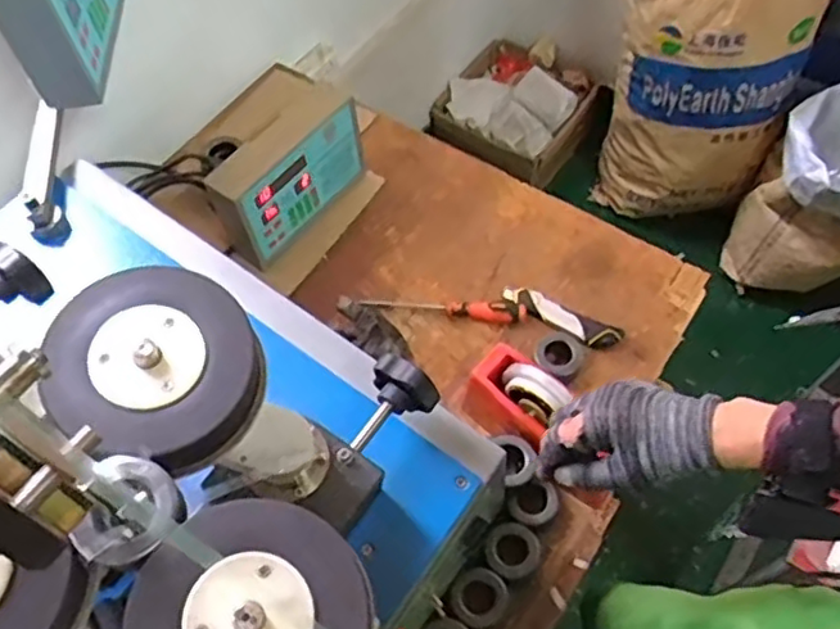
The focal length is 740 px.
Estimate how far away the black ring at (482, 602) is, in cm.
79.2
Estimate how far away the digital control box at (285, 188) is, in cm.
100.7
